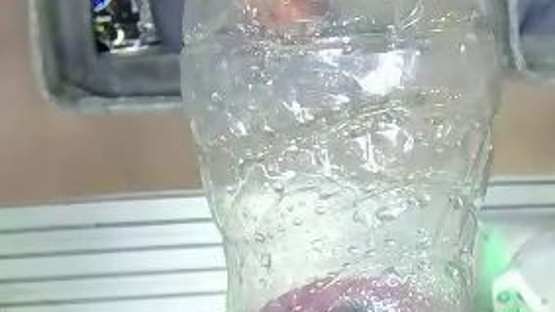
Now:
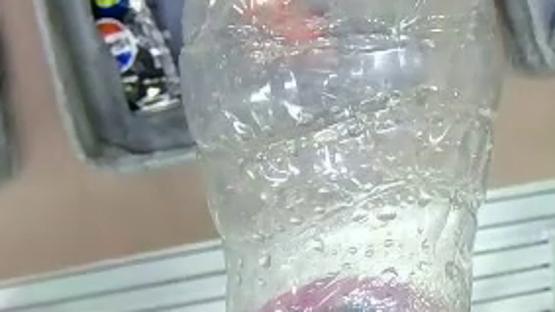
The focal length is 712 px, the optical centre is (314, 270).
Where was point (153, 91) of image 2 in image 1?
[124, 34]
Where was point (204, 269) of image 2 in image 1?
[136, 218]
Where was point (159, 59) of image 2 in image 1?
[137, 3]
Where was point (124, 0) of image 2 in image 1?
out of view
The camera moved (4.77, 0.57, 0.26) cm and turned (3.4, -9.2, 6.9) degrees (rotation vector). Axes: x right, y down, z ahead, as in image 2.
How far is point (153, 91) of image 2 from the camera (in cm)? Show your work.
Same point in image 1: (124, 34)
Lens distortion: too large to triangulate
Depth by eye: about 53.5 cm
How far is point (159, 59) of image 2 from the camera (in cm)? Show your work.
Same point in image 1: (137, 3)
Lens distortion: too large to triangulate
Depth by eye: about 52.6 cm
